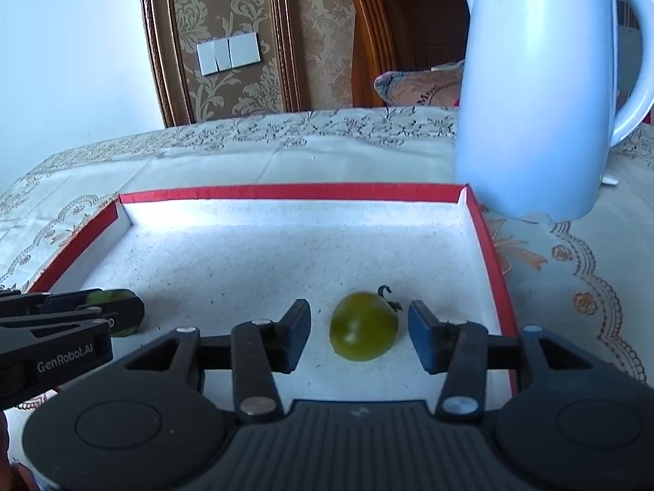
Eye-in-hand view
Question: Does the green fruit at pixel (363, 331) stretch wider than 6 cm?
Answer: No.

